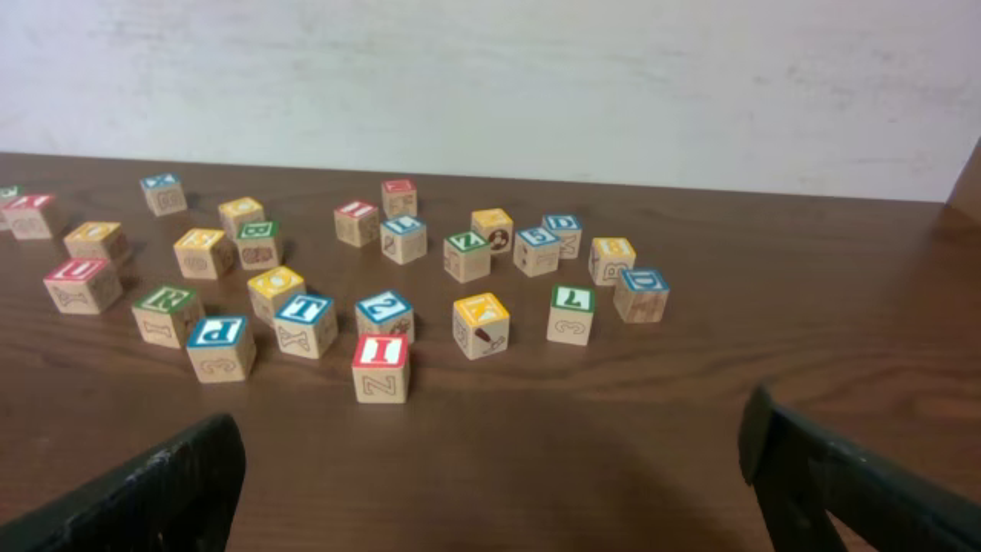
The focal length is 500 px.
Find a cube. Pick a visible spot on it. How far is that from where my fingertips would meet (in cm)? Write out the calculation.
Where the fingertips would meet: at (484, 456), depth ~ 9.5 cm
Cube: at (482, 319), depth ~ 32.9 cm
Forward = object depth - fingertip depth = 32.9 - 9.5 = 23.4 cm
Right of the fingertips ~ -0.2 cm
Down from the fingertips ~ -0.5 cm
Straight-line distance = sqrt(forward**2 + right**2 + down**2) = sqrt(23.4**2 + (-0.2)**2 + (-0.5)**2) = 23.4 cm
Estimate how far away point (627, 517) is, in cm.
24.8
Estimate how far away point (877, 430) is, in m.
0.300
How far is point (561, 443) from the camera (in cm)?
28.5
